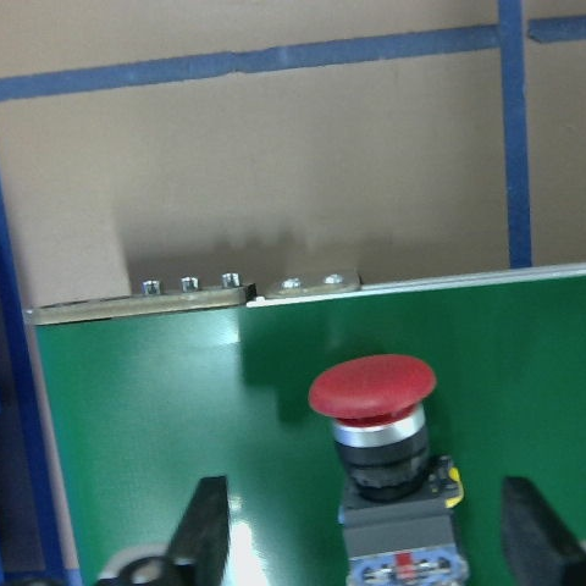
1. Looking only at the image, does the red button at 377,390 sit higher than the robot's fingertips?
yes
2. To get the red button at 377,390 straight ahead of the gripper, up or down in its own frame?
up
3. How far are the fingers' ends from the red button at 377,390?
3.2 centimetres
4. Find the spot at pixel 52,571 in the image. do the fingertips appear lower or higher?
higher
